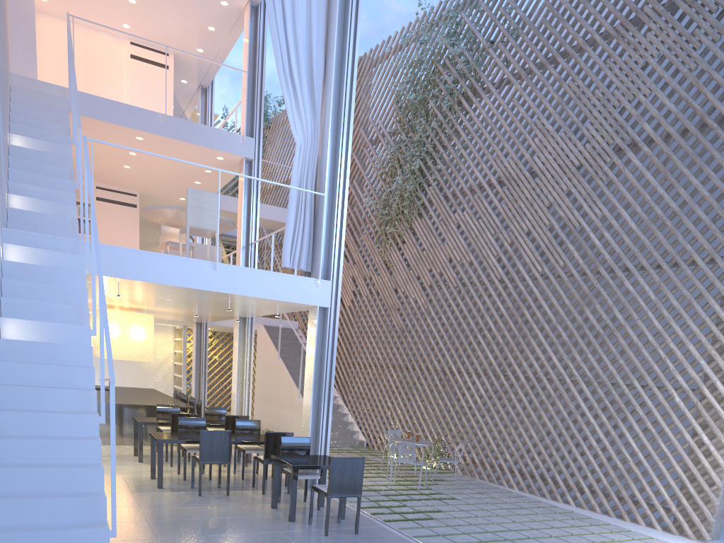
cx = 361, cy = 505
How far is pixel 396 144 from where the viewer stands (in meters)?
5.91

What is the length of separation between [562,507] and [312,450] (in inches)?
74.2

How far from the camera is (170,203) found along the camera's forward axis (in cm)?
685

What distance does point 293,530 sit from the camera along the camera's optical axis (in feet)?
10.0

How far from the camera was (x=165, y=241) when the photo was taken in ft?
13.9

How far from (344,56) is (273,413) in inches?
163

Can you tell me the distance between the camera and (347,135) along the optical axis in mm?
3625

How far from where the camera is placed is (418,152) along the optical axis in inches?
212

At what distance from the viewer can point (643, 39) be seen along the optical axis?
146 inches

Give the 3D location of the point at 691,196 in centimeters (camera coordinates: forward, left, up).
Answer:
(359, -203, 191)

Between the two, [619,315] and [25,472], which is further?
[619,315]

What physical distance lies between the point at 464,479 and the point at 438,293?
1.79m

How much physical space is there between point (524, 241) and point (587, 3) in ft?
5.01

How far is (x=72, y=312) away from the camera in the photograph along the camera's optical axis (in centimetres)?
277

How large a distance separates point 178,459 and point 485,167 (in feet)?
11.5

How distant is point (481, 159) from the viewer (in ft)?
16.1

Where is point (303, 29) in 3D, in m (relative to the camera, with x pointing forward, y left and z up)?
(3.48, 0.35, 2.85)

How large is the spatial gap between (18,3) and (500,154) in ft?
12.5

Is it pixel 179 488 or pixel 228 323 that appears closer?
pixel 179 488

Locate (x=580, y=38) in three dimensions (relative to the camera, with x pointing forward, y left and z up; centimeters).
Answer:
(408, -153, 328)

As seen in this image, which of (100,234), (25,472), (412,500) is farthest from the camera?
(100,234)

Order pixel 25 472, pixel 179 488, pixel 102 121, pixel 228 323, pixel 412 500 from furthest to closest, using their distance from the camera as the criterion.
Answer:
pixel 228 323
pixel 102 121
pixel 412 500
pixel 179 488
pixel 25 472

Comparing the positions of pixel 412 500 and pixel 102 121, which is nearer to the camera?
pixel 412 500
